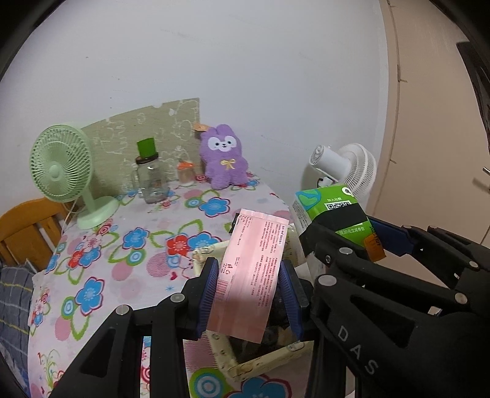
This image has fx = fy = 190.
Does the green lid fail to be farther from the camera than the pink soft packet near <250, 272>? no
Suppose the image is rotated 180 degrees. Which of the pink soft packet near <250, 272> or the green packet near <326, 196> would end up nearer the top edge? the pink soft packet
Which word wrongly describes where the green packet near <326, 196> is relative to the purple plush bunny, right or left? left
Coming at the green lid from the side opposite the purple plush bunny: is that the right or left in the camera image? left
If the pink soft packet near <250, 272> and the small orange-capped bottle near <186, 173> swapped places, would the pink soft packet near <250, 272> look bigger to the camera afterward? no
